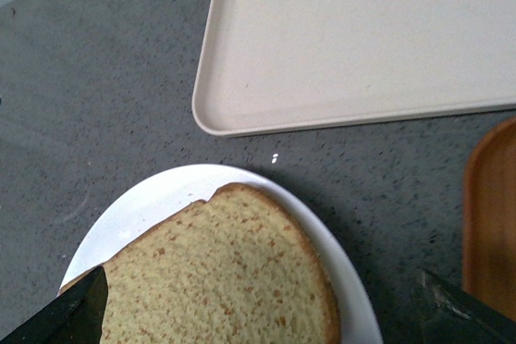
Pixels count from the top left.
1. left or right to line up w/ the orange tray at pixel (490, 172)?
Right.
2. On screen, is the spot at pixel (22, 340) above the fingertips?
No.
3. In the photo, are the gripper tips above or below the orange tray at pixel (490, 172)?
Below.
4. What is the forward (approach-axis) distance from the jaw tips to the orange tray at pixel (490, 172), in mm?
59 millimetres.
